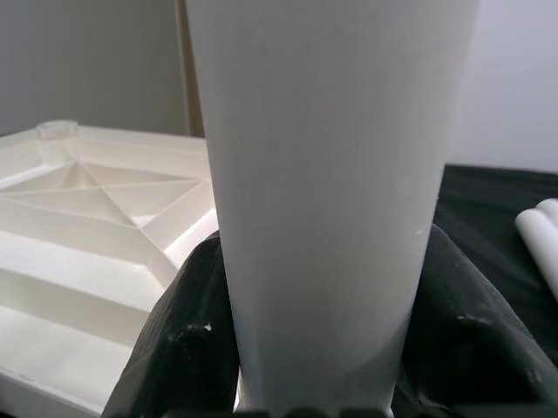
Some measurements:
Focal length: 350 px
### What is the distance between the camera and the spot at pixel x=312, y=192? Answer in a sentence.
The picture puts the spot at pixel x=312, y=192 at a depth of 50 millimeters.

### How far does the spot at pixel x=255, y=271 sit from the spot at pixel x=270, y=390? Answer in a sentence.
Going straight from the spot at pixel x=270, y=390 to the spot at pixel x=255, y=271 covers 27 millimeters.

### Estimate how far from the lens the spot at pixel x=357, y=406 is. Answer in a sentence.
In camera coordinates, the spot at pixel x=357, y=406 has a depth of 66 millimeters.

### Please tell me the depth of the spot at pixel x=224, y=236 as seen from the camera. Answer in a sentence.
From the lens, the spot at pixel x=224, y=236 is about 61 millimeters away.

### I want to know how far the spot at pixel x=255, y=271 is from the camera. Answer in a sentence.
The z-distance from the camera to the spot at pixel x=255, y=271 is 57 millimeters.

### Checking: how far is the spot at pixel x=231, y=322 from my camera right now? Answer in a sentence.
In camera coordinates, the spot at pixel x=231, y=322 has a depth of 63 millimeters.

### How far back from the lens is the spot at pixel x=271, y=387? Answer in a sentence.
From the lens, the spot at pixel x=271, y=387 is about 66 millimeters away.

